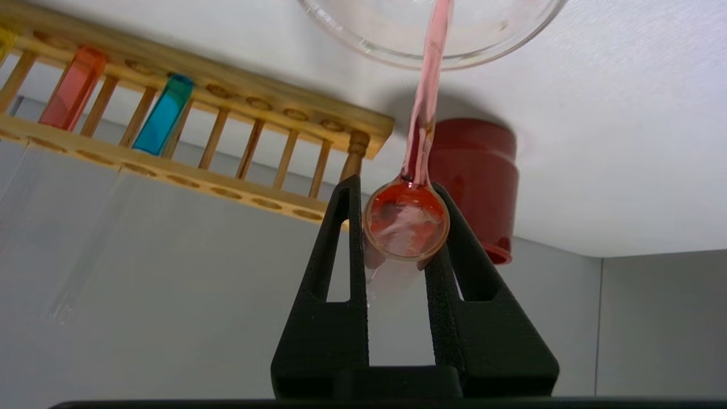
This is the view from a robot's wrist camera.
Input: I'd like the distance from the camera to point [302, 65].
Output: 23.7 centimeters
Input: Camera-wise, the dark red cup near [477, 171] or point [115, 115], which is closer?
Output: the dark red cup near [477, 171]
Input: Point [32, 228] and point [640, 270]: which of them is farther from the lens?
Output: point [640, 270]
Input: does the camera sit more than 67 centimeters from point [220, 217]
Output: no
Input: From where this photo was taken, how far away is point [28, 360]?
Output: 36.4 centimeters
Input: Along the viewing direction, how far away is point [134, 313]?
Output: 39.4 centimeters
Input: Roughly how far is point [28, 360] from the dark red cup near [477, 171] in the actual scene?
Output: 46.4 centimeters
